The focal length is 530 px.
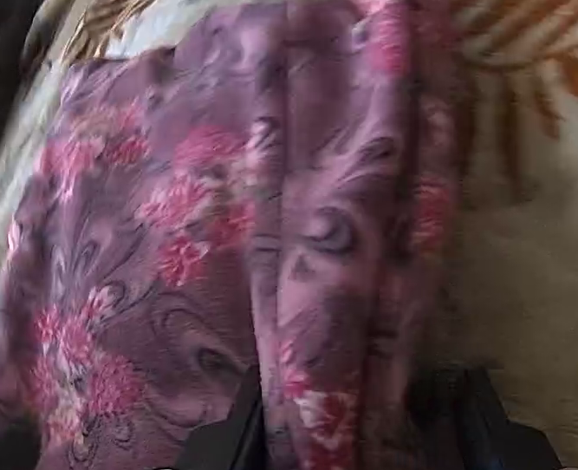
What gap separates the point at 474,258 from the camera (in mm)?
137

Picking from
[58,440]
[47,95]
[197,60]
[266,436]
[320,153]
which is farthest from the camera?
[47,95]

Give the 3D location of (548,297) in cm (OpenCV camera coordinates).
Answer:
(6.4, 1.6, 12.1)

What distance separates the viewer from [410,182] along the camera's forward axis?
0.123 metres

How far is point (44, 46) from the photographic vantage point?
0.494 metres

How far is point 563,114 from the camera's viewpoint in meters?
0.134

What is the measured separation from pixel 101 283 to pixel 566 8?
17.5 centimetres

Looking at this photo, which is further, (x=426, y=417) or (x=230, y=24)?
(x=230, y=24)

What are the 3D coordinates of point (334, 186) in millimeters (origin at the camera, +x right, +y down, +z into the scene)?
(10, -11, 121)

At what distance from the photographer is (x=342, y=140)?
0.130 meters

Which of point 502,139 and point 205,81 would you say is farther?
point 205,81

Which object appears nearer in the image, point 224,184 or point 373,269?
point 373,269

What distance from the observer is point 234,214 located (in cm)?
14.3

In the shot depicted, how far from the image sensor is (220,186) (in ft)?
0.497

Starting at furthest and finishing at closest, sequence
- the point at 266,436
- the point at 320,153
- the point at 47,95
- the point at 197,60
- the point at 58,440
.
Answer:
the point at 47,95
the point at 197,60
the point at 58,440
the point at 320,153
the point at 266,436

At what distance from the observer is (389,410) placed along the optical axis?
10.5 centimetres

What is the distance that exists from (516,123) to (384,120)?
0.046 meters

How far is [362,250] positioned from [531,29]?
100 millimetres

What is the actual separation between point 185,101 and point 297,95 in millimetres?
57

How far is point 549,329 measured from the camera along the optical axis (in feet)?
0.389

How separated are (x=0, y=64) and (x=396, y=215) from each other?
1.782ft

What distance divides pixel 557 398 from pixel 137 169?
0.152 m

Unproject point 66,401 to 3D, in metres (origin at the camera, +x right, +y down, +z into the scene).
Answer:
(-0.076, 0.055, 0.164)
